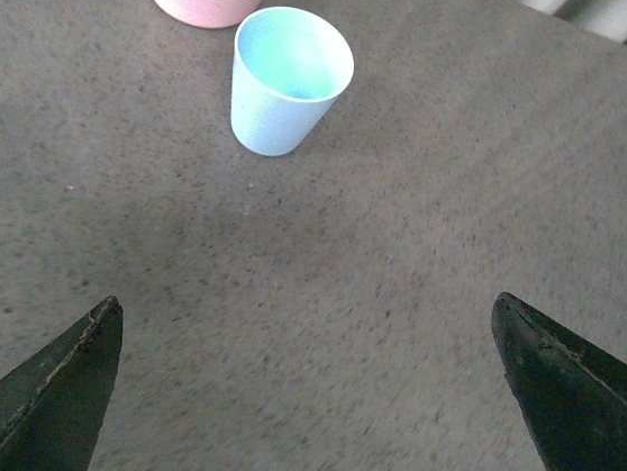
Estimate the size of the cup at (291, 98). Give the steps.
Real size ~ 9.7 cm
Edge pixels: (288, 152), (296, 10)
Apparent size = sqrt((296 - 288)**2 + (152 - 10)**2) = 142 px
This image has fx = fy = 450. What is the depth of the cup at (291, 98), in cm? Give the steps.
Depth = focal length * real size / apparent size = 450 * 9.7 / 142 = 30.7 cm
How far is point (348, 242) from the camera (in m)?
0.32
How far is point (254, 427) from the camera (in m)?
0.26
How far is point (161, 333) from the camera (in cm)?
26.6
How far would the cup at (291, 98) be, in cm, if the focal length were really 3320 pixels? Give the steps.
Depth = focal length * real size / apparent size = 3320 * 9.7 / 142 = 226.8 cm
